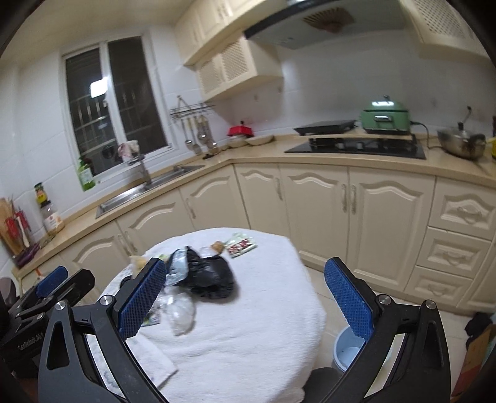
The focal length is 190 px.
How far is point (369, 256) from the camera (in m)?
0.820
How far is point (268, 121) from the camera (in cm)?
160.6
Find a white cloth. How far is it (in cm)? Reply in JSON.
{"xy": [263, 335], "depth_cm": 25.3}
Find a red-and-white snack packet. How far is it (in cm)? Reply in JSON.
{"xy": [240, 245], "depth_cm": 48.0}
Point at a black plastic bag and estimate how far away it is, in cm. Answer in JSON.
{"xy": [211, 276], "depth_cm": 33.2}
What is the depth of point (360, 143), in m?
0.740
